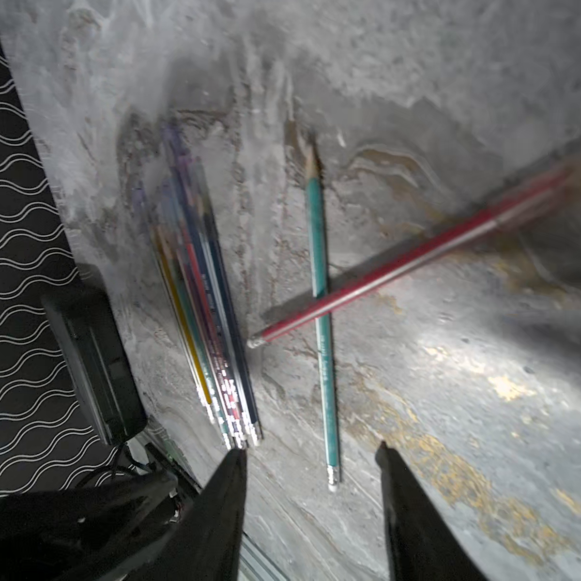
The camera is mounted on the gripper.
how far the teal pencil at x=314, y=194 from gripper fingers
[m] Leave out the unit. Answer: 0.103
